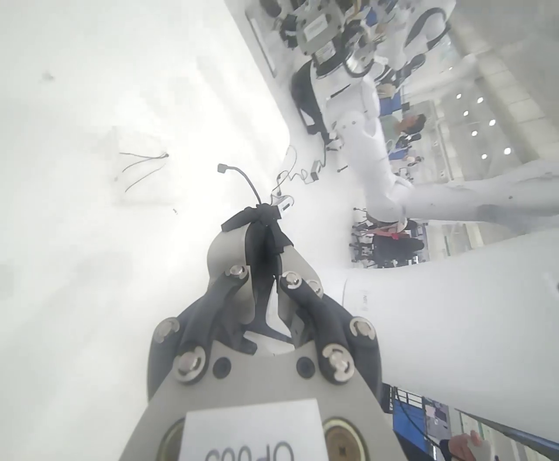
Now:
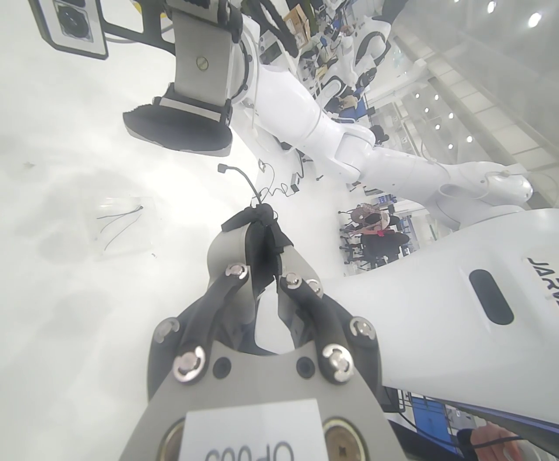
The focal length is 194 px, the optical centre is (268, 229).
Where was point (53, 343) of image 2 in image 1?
[60, 286]
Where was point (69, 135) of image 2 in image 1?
[96, 50]
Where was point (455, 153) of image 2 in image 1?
[488, 164]
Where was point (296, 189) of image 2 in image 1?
[315, 178]
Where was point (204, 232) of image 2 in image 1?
[228, 197]
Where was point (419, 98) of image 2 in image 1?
[460, 99]
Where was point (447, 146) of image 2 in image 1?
[481, 155]
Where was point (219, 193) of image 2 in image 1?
[248, 159]
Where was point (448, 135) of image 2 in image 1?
[484, 143]
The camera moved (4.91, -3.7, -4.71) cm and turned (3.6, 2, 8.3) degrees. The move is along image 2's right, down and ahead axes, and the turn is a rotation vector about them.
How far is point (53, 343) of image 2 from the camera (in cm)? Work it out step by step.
In image 1: (60, 286)
Lens distortion: small
With the camera's turn undone = (60, 286) rotated by (-3.6, -2, -8.3) degrees = (51, 334)
Shift in y = 334 − 343 = -9 px, too small to triangulate
Estimated depth ≈ 25.5 cm
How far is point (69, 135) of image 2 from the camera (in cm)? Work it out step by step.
In image 1: (96, 50)
Lens distortion: small
With the camera's turn undone = (96, 50) rotated by (-3.6, -2, -8.3) degrees = (70, 92)
Shift in y = 92 − 135 = -43 px
Pixels from centre = 92 − 229 = -137 px
Depth = (focal length × move down − pixels from centre × move ahead) / shift = (194 × (-3.7) − (-137) × (-4.71)) / (-43) = (-717.8 − 645.27) / (-43) = -1363.07 / (-43) = 31.7 cm
